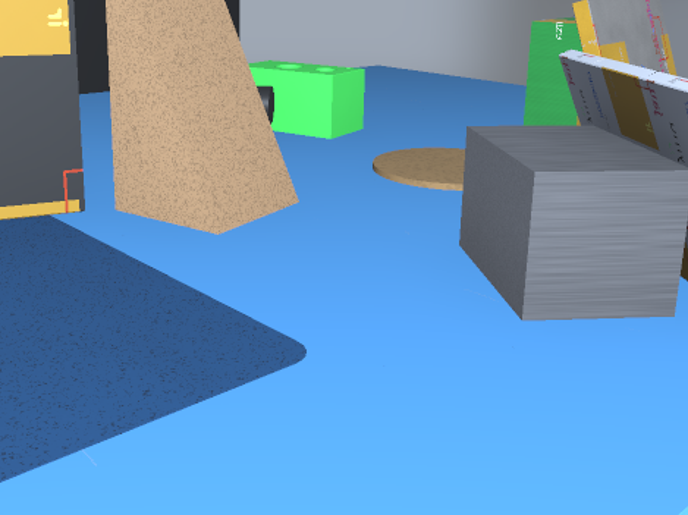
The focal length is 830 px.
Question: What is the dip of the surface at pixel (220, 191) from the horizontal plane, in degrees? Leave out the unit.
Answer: 64

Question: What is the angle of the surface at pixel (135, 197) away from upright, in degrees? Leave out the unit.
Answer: 0

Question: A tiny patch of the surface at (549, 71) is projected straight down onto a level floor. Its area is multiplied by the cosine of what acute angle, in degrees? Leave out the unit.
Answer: 90

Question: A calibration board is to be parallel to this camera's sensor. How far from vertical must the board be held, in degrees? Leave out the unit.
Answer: 20

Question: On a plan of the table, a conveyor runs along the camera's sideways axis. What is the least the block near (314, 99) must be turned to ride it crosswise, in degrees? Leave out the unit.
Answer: 60

